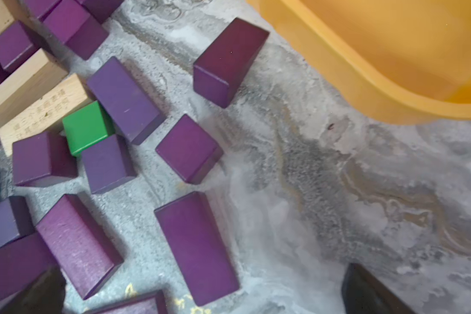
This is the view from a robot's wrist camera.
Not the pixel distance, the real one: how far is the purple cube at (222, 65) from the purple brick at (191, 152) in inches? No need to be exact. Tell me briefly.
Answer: approx 2 inches
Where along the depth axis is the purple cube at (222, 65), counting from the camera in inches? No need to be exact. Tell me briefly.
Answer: The purple cube at (222, 65) sits about 8 inches away.
